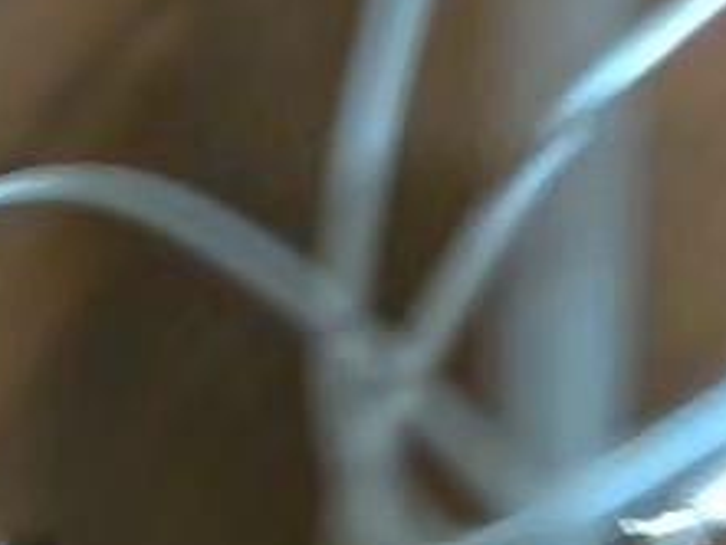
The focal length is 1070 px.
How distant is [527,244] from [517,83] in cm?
2.3

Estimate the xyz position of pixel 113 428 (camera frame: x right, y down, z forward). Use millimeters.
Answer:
(-34, 21, 144)

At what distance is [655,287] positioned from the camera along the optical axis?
135 millimetres

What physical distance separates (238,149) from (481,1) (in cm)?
4.0

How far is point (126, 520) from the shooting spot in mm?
141

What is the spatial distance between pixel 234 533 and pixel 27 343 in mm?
40

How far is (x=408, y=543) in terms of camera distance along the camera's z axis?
0.134m

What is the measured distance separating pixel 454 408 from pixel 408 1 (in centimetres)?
5.8

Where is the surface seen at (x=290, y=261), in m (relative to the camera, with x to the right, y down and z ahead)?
(-0.010, -0.002, 0.146)

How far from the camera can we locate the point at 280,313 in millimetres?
144

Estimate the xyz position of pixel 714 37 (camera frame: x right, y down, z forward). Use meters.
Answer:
(0.047, -0.031, 0.142)

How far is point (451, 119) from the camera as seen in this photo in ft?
0.479

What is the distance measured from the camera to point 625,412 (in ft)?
0.435

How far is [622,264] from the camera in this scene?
0.137m

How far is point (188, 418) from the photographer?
0.468 feet

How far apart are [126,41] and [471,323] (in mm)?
67

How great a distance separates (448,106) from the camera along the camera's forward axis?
0.147 meters

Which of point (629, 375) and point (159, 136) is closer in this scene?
point (629, 375)
